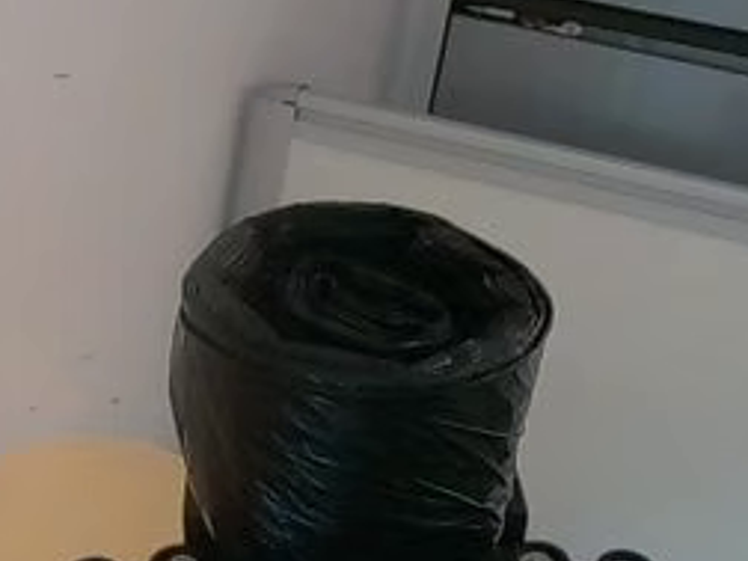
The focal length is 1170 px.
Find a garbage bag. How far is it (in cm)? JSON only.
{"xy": [357, 437], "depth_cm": 14.1}
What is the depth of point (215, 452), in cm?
14.8
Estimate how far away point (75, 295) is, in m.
0.617
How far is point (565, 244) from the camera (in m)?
0.690
